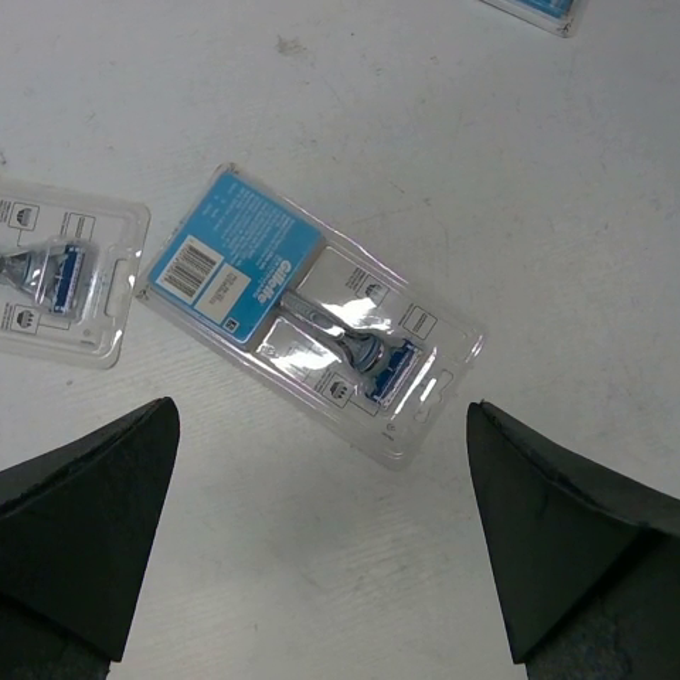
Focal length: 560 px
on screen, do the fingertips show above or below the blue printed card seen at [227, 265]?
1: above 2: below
2
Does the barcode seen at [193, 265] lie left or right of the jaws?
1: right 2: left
2
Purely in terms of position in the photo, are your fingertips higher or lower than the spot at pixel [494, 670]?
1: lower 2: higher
2
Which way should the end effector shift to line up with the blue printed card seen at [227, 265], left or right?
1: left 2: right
1
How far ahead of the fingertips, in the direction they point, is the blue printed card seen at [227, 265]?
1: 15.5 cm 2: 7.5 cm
1
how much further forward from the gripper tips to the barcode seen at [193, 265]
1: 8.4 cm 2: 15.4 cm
2
